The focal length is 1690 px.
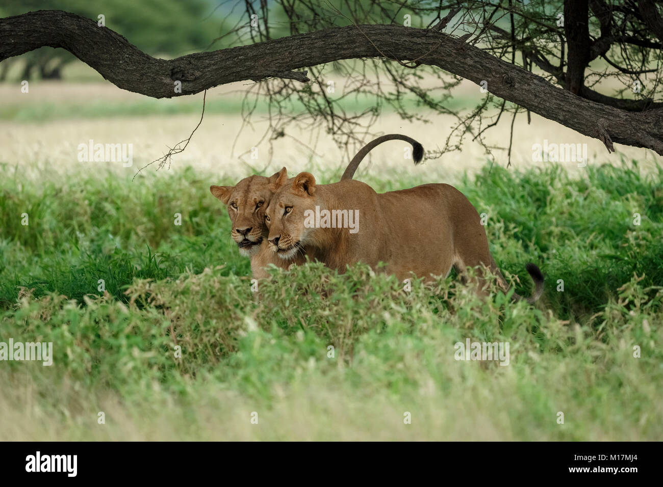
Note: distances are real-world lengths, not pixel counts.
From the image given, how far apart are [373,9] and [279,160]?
12145 mm

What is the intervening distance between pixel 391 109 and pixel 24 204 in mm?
29865

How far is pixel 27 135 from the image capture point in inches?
1507

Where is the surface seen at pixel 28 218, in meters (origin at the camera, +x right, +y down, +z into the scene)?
(-3.34, -0.28, 18.69)

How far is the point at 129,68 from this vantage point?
11.5 metres

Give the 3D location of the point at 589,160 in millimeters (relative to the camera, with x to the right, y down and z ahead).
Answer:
(3366, -1089, 22094)

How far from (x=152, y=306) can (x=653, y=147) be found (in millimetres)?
3457

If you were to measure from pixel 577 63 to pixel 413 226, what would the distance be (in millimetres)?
2861

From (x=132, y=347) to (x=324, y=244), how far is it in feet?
5.69

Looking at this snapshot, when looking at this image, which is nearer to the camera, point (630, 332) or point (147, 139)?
point (630, 332)

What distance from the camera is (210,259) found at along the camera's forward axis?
15.8 meters

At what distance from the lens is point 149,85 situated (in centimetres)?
1151

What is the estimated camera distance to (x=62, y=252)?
1783 centimetres

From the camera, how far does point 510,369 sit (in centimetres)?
831

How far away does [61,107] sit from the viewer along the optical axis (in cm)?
6675

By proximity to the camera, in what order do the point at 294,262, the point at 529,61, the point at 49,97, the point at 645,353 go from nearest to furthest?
the point at 645,353 < the point at 294,262 < the point at 529,61 < the point at 49,97

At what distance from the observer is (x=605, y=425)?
7699mm

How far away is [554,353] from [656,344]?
2.83 ft

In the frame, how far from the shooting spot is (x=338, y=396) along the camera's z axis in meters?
7.61

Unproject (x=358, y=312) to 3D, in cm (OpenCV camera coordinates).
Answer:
(15, 38, 945)
